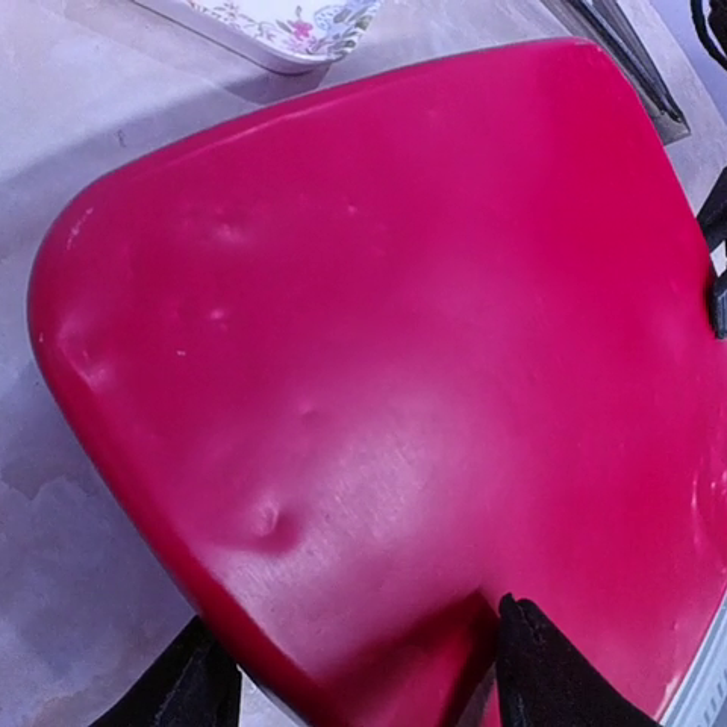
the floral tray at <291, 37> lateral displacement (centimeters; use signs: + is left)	+2.4
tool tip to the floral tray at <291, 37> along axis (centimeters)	13.6
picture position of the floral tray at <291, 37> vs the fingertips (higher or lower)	higher
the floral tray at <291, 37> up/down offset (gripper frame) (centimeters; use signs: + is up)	+11.9
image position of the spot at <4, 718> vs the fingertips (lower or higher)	lower
